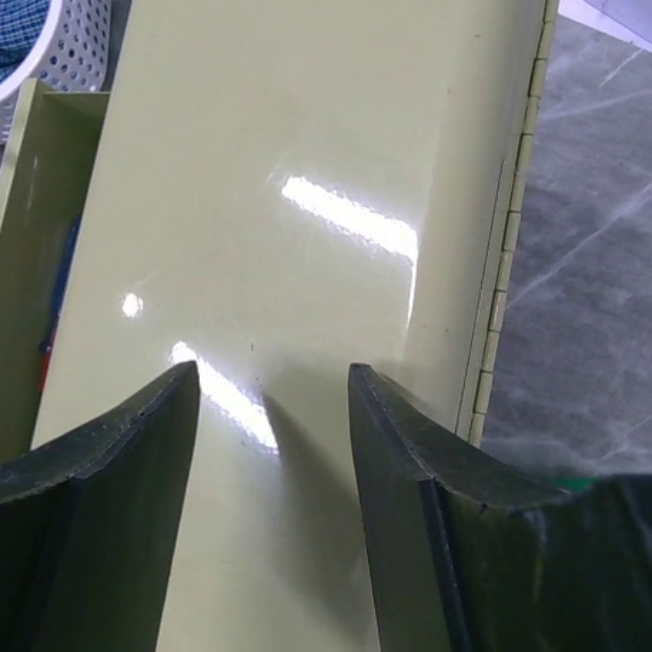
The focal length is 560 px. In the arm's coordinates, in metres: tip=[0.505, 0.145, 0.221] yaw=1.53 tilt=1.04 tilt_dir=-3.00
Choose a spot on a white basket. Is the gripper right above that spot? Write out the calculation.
White basket: pixel (67, 56)
Where the gripper would land: (289, 377)
Gap right in the picture: about -0.206 m
Gap up in the picture: about 0.223 m
Picture right, in the arm's axes = (cos(yaw), sin(yaw)) = (cos(1.53), sin(1.53)) = (0.041, 0.999)
Picture up, in the arm's axes = (-sin(yaw), cos(yaw)) = (-0.999, 0.041)
Move = gap right * picture right + gap up * picture up = -0.206 * (0.041, 0.999) + 0.223 * (-0.999, 0.041) = (-0.231, -0.197) m
Target = tip + move = (0.505, 0.145) + (-0.231, -0.197) = (0.274, -0.052) m
Distance to move = sqrt((-0.231)^2 + (-0.197)^2) = 0.304 m
Lined up (within 0.02 m)? 0.304 >= 0.02, so no
